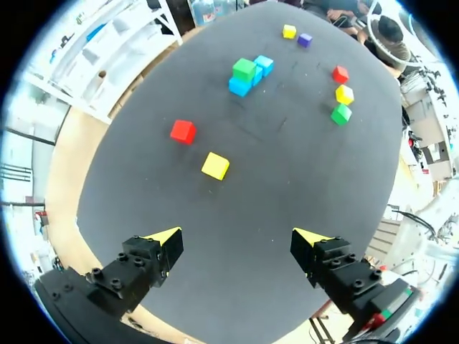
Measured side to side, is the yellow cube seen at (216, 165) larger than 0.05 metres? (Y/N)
N

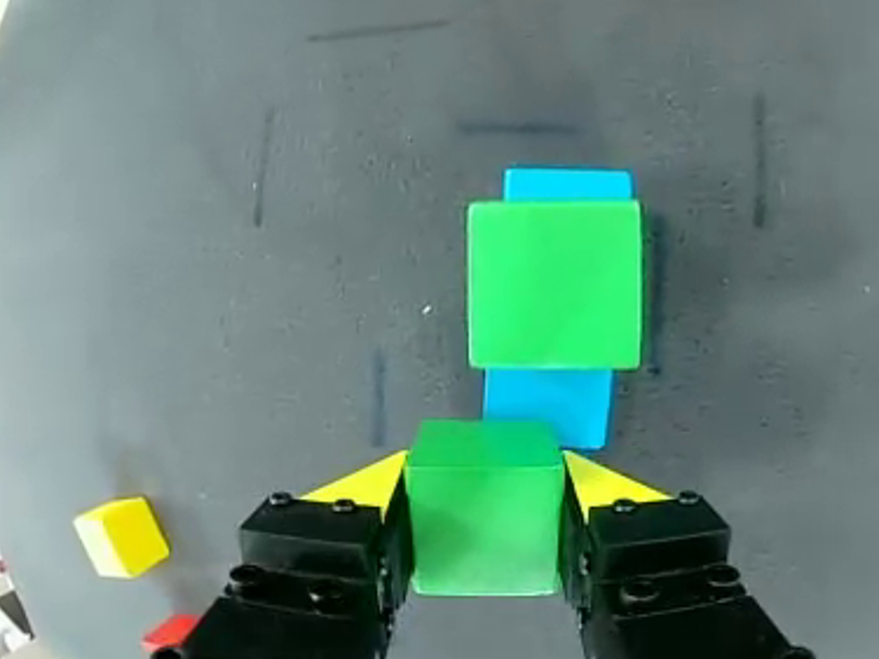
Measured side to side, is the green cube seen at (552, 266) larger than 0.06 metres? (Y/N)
N

